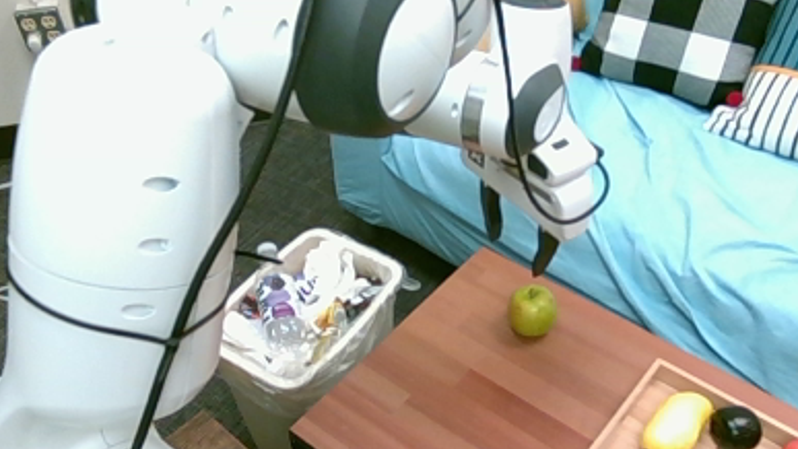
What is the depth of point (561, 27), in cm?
80.7
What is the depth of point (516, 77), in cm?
76.8
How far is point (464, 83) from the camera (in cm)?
78.1
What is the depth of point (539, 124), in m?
0.789
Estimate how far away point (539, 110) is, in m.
0.773
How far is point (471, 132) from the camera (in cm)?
79.5
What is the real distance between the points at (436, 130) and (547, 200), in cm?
17.7
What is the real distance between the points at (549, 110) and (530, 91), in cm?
4.0
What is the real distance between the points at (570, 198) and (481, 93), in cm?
17.9
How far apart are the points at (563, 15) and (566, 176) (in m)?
0.165
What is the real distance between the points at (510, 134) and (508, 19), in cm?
12.0
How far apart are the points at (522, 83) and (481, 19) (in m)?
0.192
